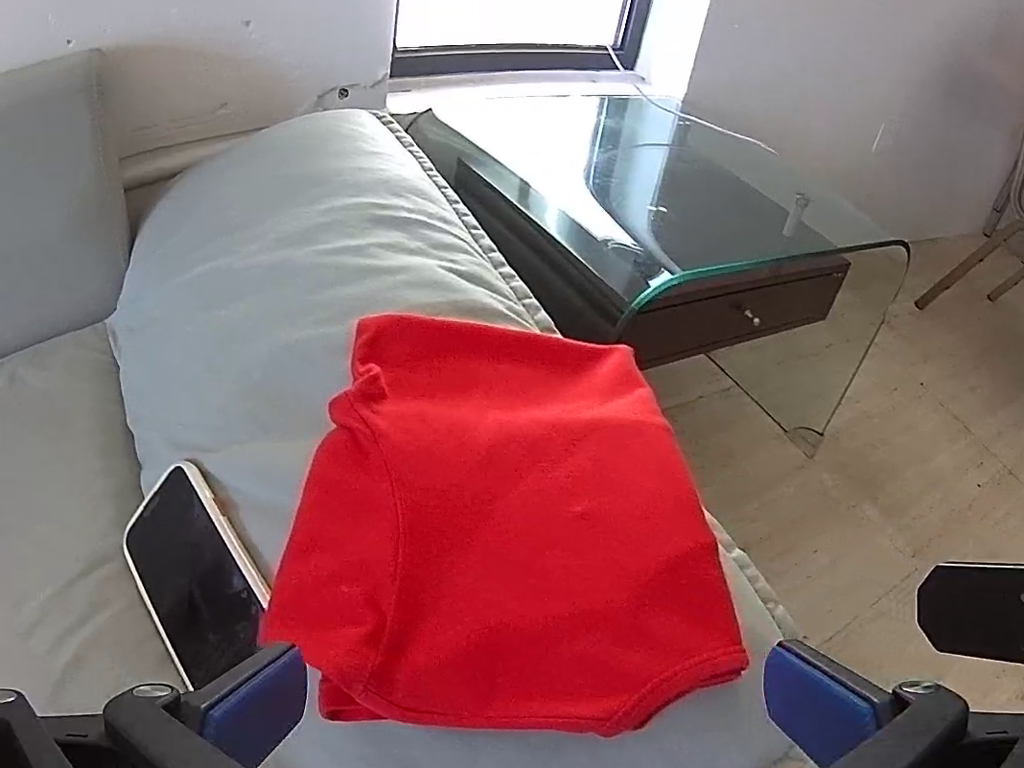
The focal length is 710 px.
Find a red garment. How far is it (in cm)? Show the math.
Position in the image: (499, 553)
Edges: (297, 512), (713, 538)
Span in the image = sqrt((713 - 297)**2 + (538 - 512)**2) = 417 px
Actual span ~ 21.5 cm
Distance from the camera = focal length * actual span / span in the image = 710 * 21.5 / 417 = 36.6 cm
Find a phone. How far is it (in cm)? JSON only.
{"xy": [200, 583], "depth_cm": 38.3}
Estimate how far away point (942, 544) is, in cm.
105.3
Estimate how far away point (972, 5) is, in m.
1.21
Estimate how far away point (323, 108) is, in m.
0.76
